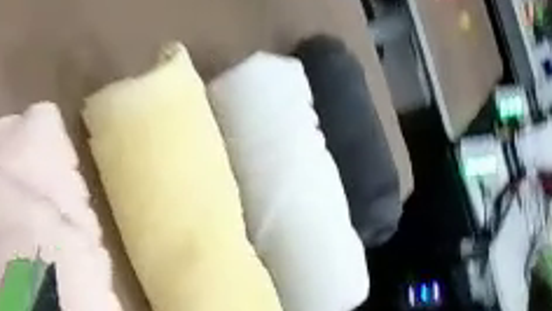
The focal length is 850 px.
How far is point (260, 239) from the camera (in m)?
0.65
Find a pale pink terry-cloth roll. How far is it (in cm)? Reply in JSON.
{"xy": [8, 188], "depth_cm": 35.2}
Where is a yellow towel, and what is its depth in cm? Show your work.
Location: (153, 129)
Edge pixels: (126, 250), (241, 211)
Size in pixels = √((241 - 126)² + (250 - 211)²) = 121 px
Actual size ≈ 7.5 cm
Depth = focal length · actual size / size in pixels = 850 · 7.5 / 121 = 52.7 cm
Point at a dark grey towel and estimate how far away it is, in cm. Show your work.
Location: (361, 153)
Edge pixels: (321, 37), (388, 236)
Size in pixels = √((388 - 321)² + (236 - 37)²) = 210 px
Actual size ≈ 20.6 cm
Depth = focal length · actual size / size in pixels = 850 · 20.6 / 210 = 83.4 cm
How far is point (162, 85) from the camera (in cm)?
49.5
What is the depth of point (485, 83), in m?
2.61
